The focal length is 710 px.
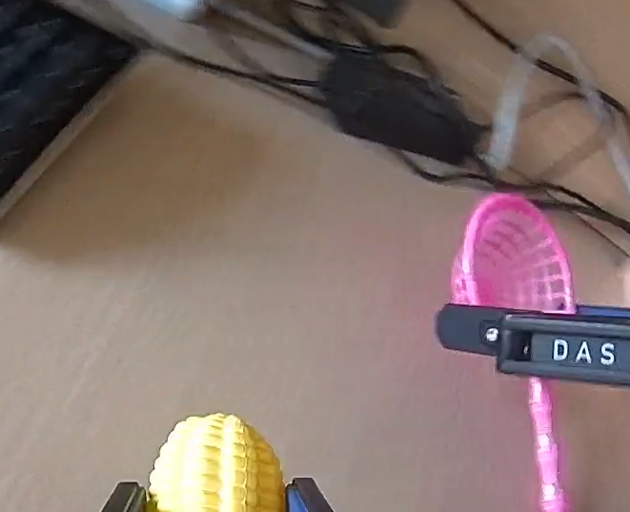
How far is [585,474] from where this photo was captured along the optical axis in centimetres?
35.5

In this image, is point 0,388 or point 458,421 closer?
point 0,388

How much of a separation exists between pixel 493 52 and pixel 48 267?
0.366 metres

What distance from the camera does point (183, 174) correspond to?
35.5 centimetres

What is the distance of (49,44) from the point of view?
298mm

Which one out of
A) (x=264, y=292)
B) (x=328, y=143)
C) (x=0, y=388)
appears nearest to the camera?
(x=0, y=388)

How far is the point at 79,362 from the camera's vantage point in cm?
25.0

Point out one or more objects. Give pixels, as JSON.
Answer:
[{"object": "strainer", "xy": [518, 264]}]

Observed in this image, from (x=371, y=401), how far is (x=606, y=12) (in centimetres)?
34.2

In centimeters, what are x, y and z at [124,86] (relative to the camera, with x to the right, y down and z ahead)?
(-10.4, -9.6, 38.5)

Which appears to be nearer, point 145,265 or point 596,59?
point 145,265

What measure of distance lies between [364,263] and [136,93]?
156 millimetres

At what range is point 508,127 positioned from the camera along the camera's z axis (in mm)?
529

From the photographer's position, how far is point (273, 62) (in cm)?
47.0

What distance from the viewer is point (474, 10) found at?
489mm

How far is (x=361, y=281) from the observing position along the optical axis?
0.366 meters

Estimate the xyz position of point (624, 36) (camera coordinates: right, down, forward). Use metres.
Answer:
(0.229, -0.162, 0.473)

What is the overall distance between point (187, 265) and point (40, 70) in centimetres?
10.8
